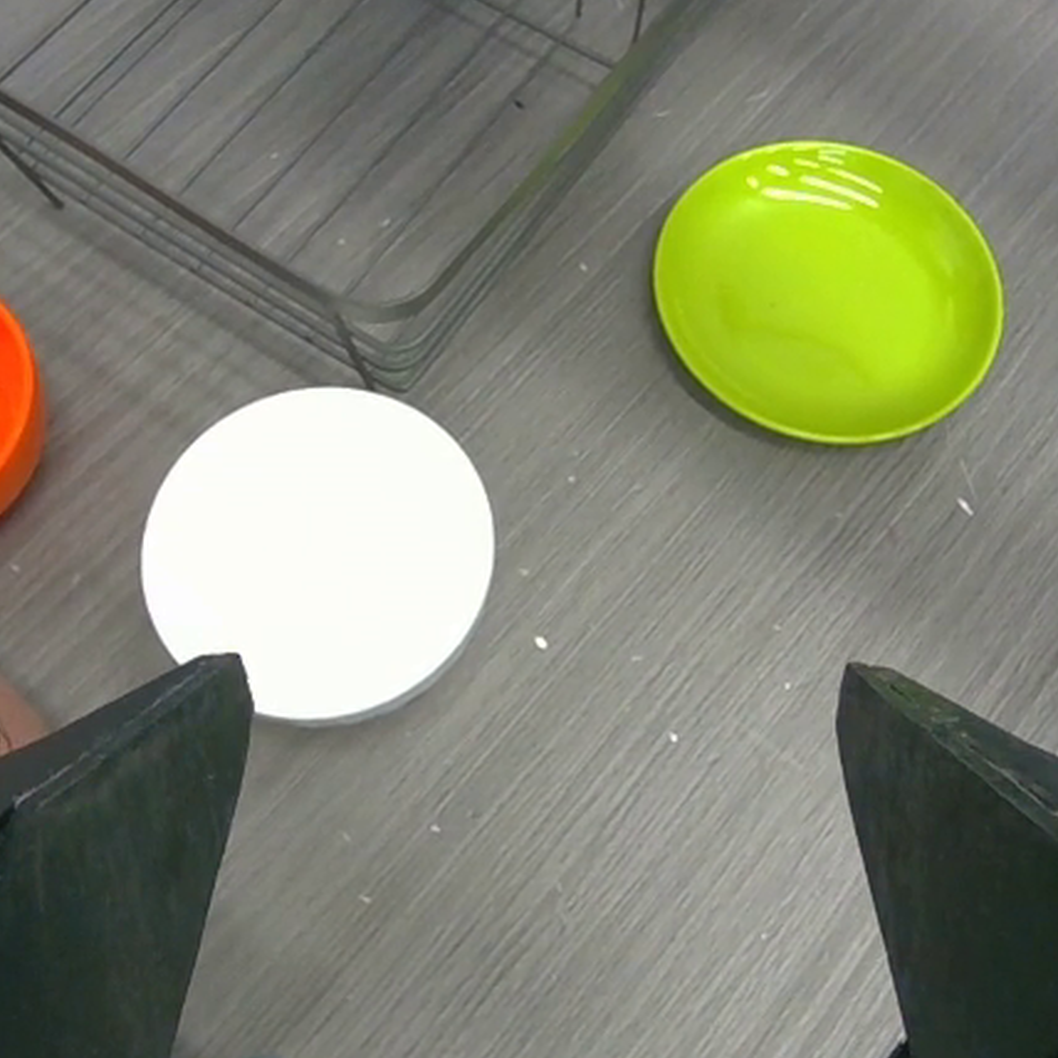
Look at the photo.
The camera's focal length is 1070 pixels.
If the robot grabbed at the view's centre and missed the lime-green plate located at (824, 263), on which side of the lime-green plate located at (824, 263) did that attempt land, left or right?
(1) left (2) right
1
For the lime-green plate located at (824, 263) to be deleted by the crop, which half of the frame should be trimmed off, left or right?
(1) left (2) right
2
